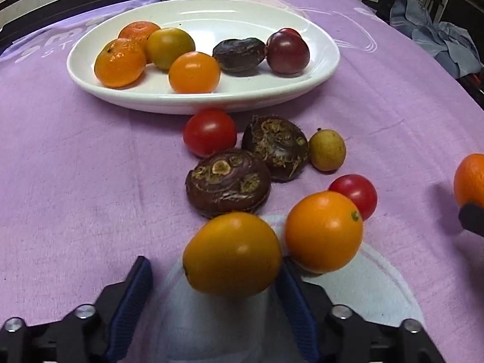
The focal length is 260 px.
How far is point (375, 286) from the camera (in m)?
0.11
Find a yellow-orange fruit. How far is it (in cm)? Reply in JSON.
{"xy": [231, 253], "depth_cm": 9.5}
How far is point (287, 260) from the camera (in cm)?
10.9
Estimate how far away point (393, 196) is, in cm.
14.4
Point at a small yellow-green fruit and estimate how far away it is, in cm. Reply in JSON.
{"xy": [327, 150], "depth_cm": 14.1}
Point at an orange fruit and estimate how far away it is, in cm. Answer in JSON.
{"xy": [323, 231], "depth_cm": 9.7}
